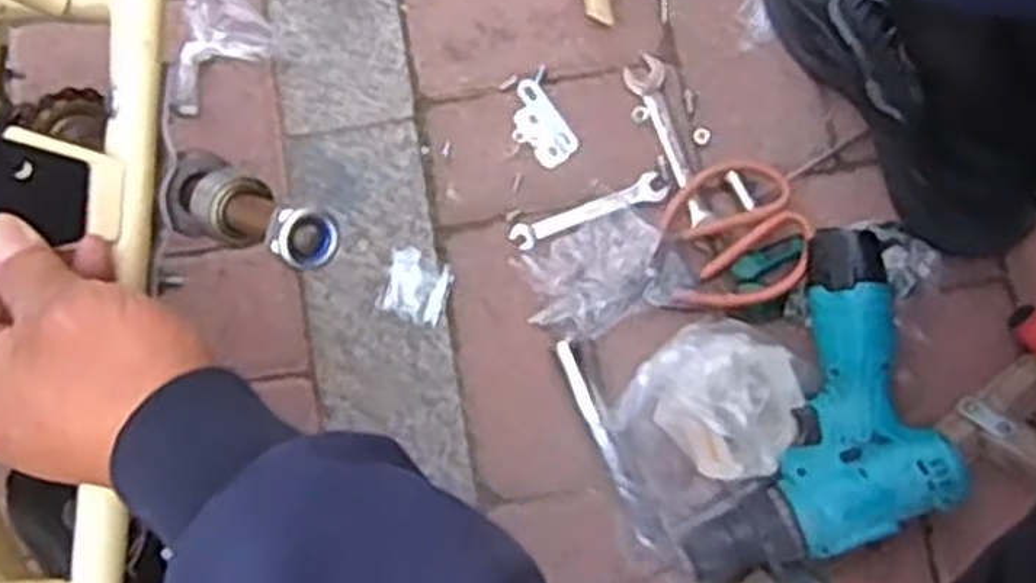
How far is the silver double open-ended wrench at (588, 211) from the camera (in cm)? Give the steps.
Edge pixels: (511, 241), (667, 182)
Physical span across the line of sight ~ 12.3 cm
Apparent span = sqrt((667 - 511)**2 + (241 - 182)**2) = 167 px
Focal length ~ 1120 px
Depth = focal length * physical span / apparent span = 1120 * 12.3 / 167 = 82.5 cm
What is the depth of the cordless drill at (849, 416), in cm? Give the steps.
Edge pixels: (817, 233), (921, 522)
Physical span across the line of sight ~ 20.6 cm
Apparent span = sqrt((921 - 817)**2 + (522 - 233)**2) = 307 px
Depth = focal length * physical span / apparent span = 1120 * 20.6 / 307 = 75.2 cm
